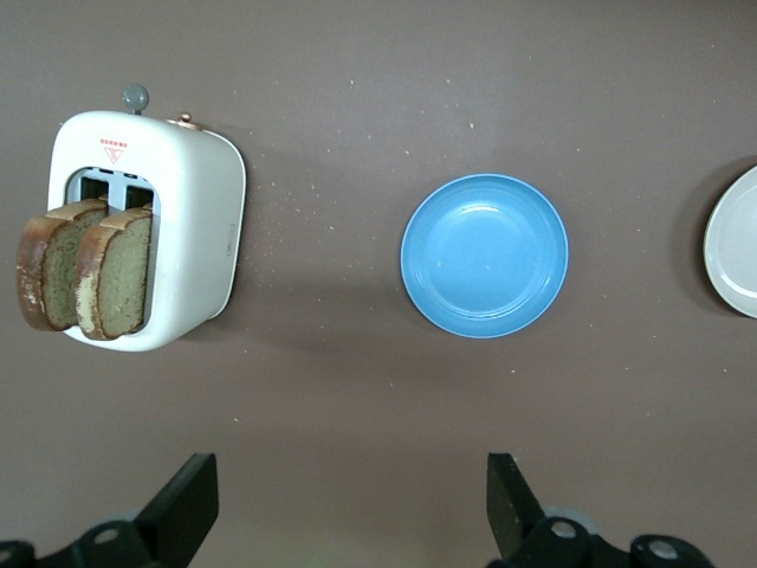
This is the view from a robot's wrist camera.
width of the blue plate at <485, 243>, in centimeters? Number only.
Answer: 19.8
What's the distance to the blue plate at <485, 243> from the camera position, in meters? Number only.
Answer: 0.559
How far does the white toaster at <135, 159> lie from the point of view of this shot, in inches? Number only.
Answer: 15.8
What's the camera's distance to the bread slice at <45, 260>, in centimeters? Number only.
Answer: 35.2
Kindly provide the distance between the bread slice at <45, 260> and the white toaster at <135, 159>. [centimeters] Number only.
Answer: 11.3
